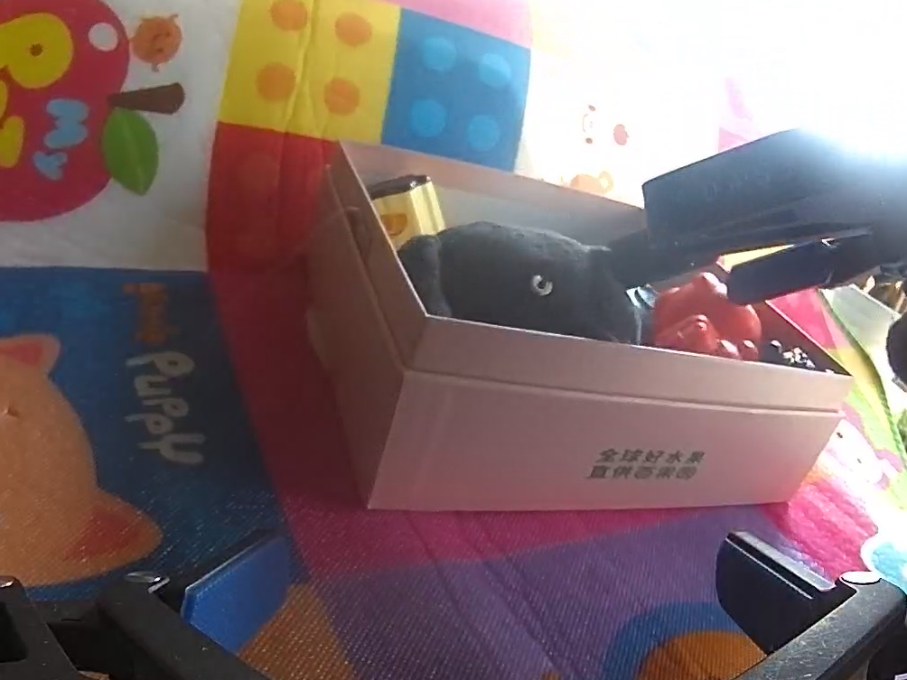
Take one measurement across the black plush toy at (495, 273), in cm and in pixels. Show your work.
Physical size ≈ 7.9 cm
Edges: (400, 259), (628, 294)
Size in pixels = √((628 - 400)² + (294 - 259)²) = 231 px
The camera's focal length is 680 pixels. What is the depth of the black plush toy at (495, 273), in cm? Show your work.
Depth = focal length × physical size / size in pixels = 680 × 7.9 / 231 = 23.3 cm
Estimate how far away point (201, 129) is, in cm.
31.8
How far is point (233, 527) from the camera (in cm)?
18.0
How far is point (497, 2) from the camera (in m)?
0.417
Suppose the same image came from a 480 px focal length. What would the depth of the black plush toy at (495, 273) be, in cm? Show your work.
Depth = focal length × physical size / size in pixels = 480 × 7.9 / 231 = 16.4 cm
